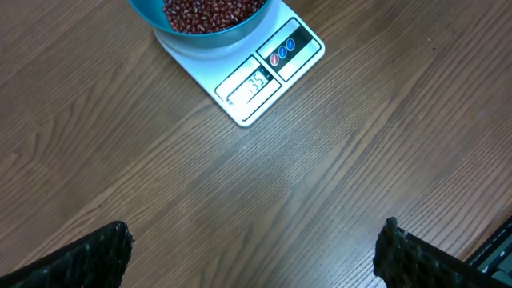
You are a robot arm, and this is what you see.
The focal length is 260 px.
TCP to the scale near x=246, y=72 along tool axis: 26.4 centimetres
side shift to align with the scale: 1.4 centimetres left
